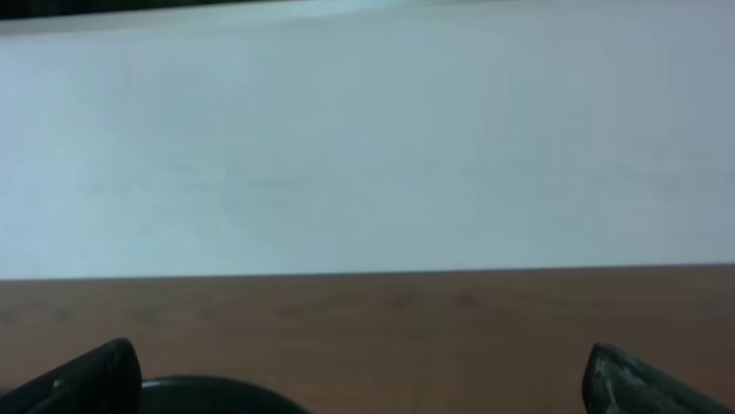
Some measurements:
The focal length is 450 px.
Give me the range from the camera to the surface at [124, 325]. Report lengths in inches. 21.5 inches
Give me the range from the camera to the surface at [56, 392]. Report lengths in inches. 2.7 inches
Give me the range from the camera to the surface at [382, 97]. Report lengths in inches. 23.2 inches
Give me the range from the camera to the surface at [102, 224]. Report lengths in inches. 25.7 inches
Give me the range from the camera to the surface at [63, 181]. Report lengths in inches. 24.9 inches
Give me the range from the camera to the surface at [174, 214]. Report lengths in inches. 25.3 inches
